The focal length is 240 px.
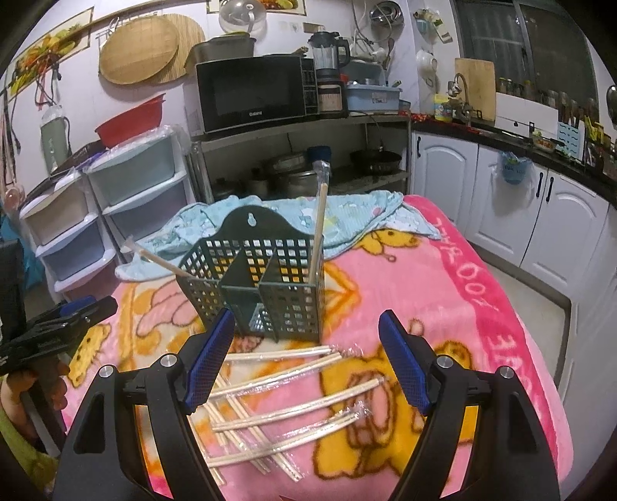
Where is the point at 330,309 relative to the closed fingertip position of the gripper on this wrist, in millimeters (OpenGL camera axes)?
(34, -46, -210)

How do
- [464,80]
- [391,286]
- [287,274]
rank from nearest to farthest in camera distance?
[287,274], [391,286], [464,80]

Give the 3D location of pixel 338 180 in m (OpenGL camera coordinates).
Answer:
(0.170, 0.389, -1.228)

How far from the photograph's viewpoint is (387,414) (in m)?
0.201

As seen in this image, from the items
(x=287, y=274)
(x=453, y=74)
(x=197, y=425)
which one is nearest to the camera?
(x=197, y=425)

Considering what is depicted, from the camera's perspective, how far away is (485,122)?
1097mm

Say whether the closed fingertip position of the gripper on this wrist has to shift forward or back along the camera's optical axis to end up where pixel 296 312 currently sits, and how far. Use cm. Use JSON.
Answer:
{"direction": "forward", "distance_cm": 13.4}

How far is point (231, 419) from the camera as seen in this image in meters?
0.210

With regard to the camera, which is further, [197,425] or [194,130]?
[194,130]

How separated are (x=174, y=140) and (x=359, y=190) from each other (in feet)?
2.816

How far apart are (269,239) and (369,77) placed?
4.421 ft

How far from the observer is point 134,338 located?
0.310m

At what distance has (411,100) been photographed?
50.69 inches

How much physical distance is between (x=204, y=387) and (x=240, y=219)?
23.8 cm

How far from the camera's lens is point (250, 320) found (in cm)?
30.2

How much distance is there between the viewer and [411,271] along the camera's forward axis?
383 millimetres

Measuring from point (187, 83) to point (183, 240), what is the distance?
691 mm

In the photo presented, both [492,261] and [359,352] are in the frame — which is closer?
[359,352]

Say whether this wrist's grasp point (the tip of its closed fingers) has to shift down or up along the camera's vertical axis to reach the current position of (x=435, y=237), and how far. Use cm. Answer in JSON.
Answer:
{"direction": "up", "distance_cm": 6.9}

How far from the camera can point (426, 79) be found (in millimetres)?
1203

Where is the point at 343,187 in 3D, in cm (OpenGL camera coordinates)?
(18.5, 32.9, -114.9)

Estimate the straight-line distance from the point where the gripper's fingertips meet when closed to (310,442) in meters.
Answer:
0.168

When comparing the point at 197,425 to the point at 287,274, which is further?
the point at 287,274

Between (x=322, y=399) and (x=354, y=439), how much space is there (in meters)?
0.061

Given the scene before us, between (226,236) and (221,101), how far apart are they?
1.957 ft

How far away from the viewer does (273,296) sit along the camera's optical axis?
25.2cm

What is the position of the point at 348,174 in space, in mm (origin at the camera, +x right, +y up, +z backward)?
(247, 459, -1315)
